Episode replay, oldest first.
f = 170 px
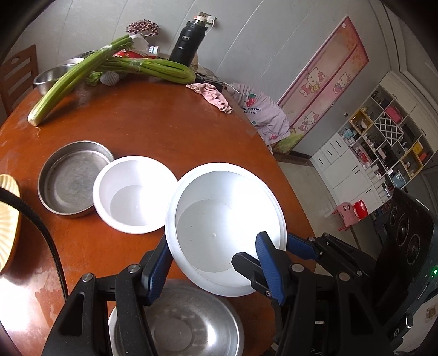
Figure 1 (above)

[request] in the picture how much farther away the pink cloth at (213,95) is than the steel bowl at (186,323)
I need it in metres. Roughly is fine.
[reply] 0.37 meters
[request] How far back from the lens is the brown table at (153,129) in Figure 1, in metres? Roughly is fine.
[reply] 0.33 meters
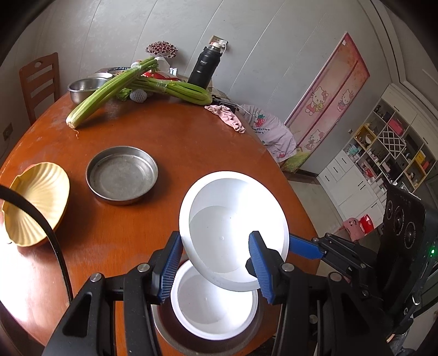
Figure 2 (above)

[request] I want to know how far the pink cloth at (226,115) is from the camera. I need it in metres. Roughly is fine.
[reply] 0.64 meters
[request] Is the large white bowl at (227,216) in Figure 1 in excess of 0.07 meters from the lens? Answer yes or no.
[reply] Yes
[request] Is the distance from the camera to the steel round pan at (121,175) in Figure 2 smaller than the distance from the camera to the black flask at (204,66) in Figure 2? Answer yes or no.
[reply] Yes
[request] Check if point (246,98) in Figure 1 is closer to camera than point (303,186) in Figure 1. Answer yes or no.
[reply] Yes
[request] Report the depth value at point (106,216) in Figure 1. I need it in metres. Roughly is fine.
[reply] 0.15 meters
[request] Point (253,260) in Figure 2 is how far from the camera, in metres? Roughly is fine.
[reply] 0.10 meters
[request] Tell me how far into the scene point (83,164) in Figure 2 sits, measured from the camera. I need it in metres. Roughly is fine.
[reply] 0.25 meters
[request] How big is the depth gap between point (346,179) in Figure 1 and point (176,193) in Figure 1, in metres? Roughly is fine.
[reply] 2.13 meters
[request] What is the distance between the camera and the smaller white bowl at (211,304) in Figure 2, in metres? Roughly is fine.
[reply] 0.19 meters
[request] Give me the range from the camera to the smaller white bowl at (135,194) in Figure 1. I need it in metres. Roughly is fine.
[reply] 0.22 meters
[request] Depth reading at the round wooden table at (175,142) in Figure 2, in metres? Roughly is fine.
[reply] 0.41 meters
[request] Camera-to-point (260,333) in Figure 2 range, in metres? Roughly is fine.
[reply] 0.19 meters
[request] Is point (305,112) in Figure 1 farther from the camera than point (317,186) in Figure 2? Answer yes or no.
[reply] No
